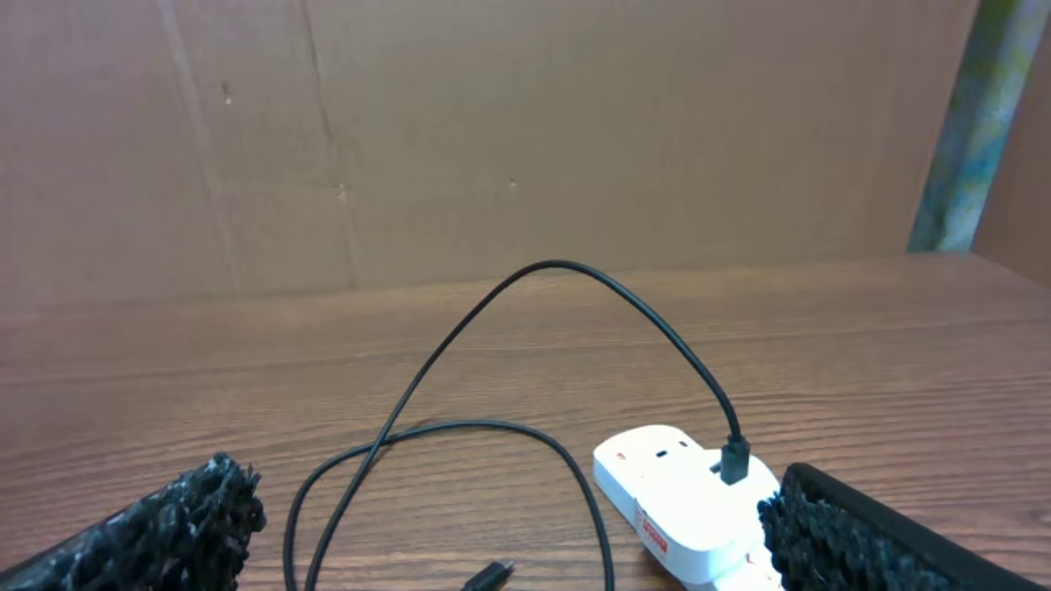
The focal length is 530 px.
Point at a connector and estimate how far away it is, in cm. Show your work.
Pixel: (734, 450)
Opposite edges: (733, 484), (736, 439)
Size in pixels = √((736 − 733)² + (484 − 439)²) = 45 px
Physical size ≈ 2.3 cm
Depth = focal length × physical size ÷ size in pixels = 530 × 2.3 ÷ 45 = 27.1 cm
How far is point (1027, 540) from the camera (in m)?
0.277
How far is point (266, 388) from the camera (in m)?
0.453
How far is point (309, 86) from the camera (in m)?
0.542
